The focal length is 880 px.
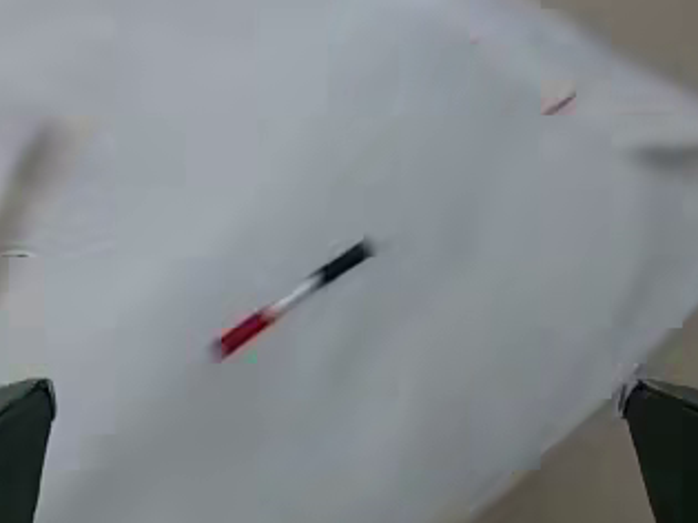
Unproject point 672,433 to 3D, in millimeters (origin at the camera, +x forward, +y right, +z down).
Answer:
(96, 35, 19)

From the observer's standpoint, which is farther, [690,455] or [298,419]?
[298,419]

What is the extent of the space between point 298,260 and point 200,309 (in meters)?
0.021

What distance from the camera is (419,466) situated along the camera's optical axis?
0.146 m

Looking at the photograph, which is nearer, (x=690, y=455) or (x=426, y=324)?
(x=690, y=455)

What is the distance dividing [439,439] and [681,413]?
5.9 centimetres

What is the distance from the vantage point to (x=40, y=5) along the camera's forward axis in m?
0.203

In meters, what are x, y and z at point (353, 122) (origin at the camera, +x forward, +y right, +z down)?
(0.186, 0.001, -0.028)

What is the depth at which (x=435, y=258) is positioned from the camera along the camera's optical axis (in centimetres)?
16.8

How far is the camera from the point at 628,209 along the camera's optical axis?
17.3 centimetres

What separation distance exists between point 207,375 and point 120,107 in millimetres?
66

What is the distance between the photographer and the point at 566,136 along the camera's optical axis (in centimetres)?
18.3

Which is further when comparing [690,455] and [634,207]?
[634,207]

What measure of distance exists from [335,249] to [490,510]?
0.188 feet

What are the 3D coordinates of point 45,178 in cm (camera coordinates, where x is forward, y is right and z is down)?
(17.7, -6.2, -1.7)

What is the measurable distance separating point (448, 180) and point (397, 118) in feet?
0.062

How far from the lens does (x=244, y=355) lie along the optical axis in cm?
15.8

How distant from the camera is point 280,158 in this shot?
18.1 centimetres

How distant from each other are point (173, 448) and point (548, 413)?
6.4 cm

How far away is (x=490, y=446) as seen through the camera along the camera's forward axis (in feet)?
0.483

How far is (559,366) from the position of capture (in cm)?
15.6
